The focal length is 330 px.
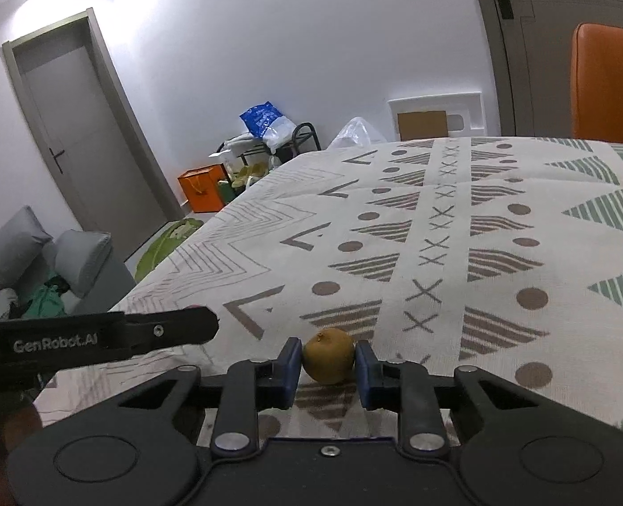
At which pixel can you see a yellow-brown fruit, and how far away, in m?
(329,355), 0.126 m

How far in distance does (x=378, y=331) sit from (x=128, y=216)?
269.4cm

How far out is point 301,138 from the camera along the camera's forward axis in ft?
5.738

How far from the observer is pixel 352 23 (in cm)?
130.7

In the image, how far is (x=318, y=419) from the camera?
0.146 m

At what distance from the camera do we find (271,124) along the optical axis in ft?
5.720

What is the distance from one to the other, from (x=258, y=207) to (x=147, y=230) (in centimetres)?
253.7

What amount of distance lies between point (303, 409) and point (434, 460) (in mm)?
115

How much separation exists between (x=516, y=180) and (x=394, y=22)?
1.406 meters

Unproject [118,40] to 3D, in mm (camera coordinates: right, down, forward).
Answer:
(-1539, -1677, 1873)

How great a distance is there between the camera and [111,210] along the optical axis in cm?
223.4

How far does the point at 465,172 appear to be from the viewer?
11.19 inches

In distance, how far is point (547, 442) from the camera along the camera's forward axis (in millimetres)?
44

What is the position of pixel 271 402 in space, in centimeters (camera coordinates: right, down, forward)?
(-1.2, 4.4, 9.1)

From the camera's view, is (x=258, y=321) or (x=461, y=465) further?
(x=258, y=321)

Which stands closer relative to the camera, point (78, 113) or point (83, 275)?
point (83, 275)

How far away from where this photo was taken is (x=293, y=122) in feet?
6.025

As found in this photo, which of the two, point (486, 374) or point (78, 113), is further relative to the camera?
point (78, 113)
